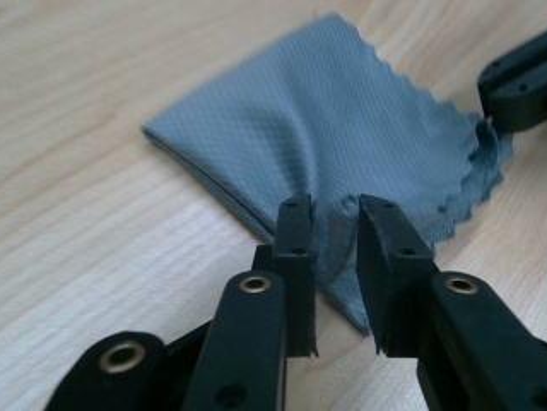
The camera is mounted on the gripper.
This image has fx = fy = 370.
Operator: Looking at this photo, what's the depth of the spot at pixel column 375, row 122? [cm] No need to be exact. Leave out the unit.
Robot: 16
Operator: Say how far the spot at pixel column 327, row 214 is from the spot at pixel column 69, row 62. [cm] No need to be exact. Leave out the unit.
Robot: 14
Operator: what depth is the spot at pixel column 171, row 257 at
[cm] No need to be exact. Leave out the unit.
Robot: 13
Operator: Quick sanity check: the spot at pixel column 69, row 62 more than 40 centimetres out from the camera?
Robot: No.
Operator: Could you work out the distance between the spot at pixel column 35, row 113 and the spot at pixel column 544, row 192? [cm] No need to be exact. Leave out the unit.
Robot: 23
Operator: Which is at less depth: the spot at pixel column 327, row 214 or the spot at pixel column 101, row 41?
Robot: spot at pixel column 327, row 214
